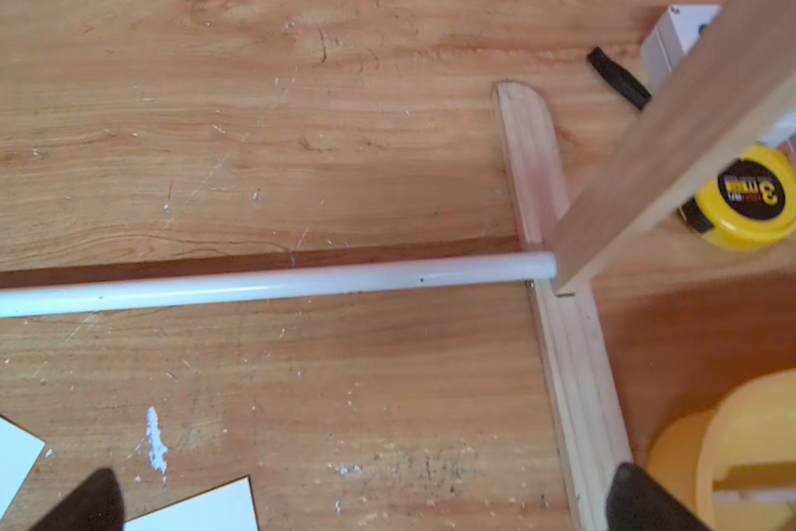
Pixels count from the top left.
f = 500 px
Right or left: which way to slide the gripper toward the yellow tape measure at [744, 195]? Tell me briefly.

Easy: right.

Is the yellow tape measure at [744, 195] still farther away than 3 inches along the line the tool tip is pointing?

yes

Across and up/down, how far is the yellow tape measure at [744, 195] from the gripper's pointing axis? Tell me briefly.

It's 7.8 inches right and 1.0 inches down.

